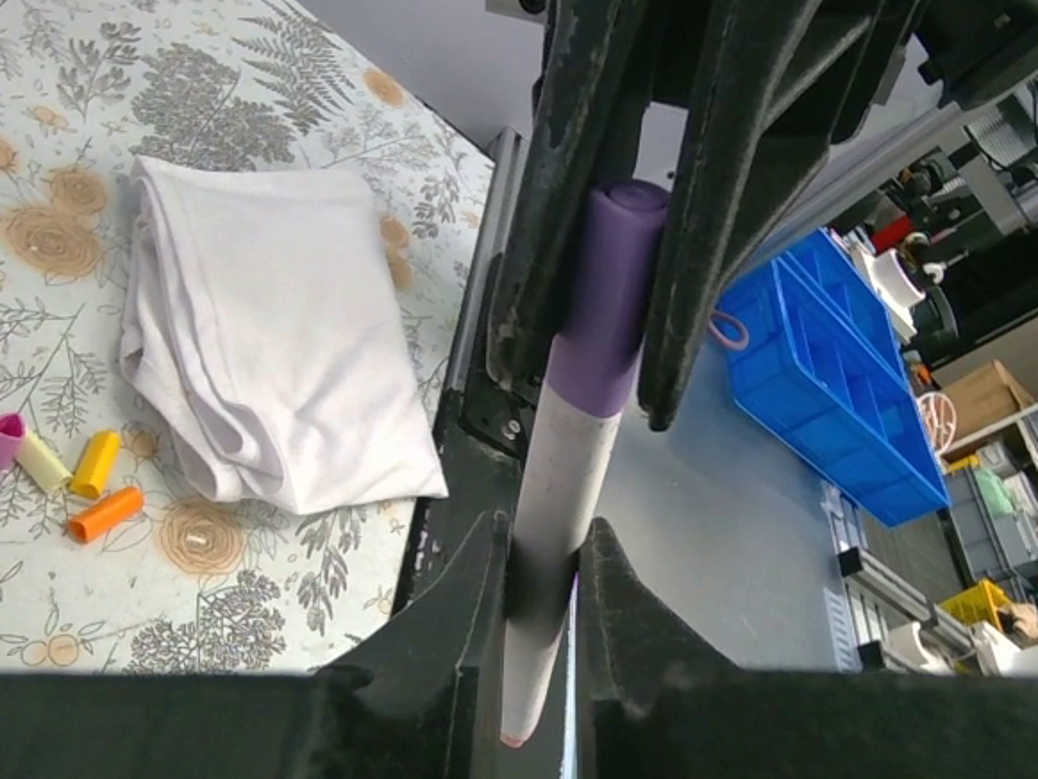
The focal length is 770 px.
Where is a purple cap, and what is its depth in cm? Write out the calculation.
Position in the image: (595, 349)
Edge pixels: (583, 410), (629, 181)
Size in the image = sqrt((629 - 583)**2 + (410 - 181)**2) = 234 px
Actual size ~ 3.1 cm
Distance from the camera = focal length * actual size / size in the image = 770 * 3.1 / 234 = 10.2 cm
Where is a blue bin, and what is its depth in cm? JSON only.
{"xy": [815, 385], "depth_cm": 80.5}
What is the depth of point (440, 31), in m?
0.727
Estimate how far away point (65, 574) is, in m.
0.321
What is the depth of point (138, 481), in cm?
36.2
